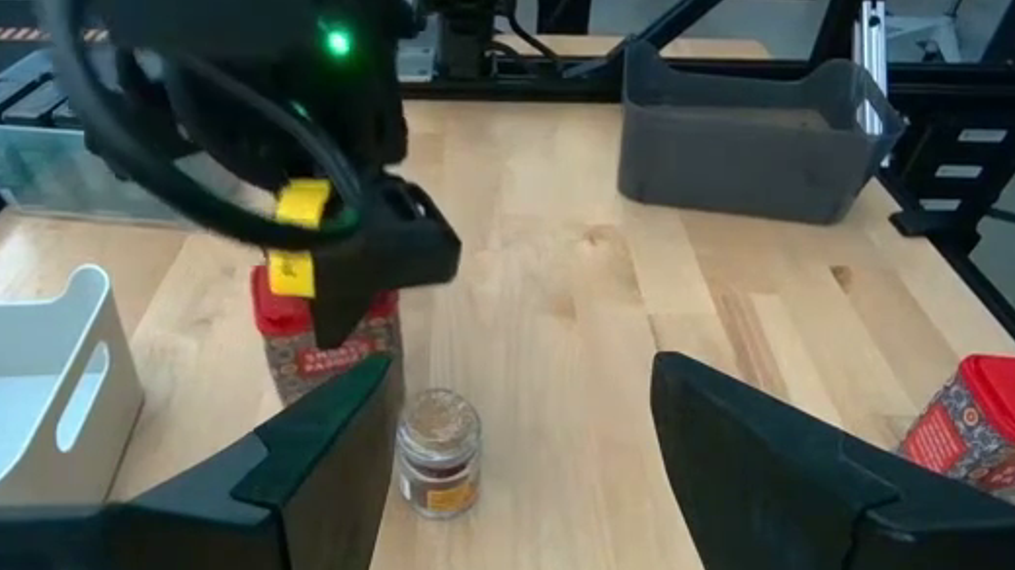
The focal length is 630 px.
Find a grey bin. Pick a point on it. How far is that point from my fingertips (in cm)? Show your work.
Where the fingertips would meet: at (522, 389), depth ≈ 11.0 cm
Grey bin: at (756, 147), depth ≈ 45.7 cm
Forward = object depth − fingertip depth = 45.7 − 11.0 = 34.7 cm
Right of the fingertips ≈ 20.2 cm
Down from the fingertips ≈ -11.5 cm
Total distance = √(forward² + right² + down²) = √(34.7² + 20.2² + (-11.5)²) = 41.8 cm
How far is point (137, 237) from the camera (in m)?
0.469
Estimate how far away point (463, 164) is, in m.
0.551
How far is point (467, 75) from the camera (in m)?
0.636
